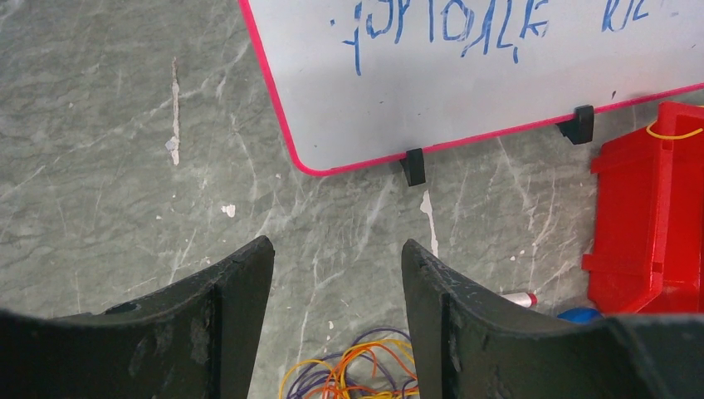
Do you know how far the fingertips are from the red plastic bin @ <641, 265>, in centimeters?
Roughly 24.3 cm
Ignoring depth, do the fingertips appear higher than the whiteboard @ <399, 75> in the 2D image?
No
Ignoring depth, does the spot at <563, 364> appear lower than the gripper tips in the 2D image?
Yes
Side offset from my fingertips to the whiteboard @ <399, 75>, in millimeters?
Right: 39 mm
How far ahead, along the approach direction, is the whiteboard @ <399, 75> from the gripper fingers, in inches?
Roughly 5.9 in
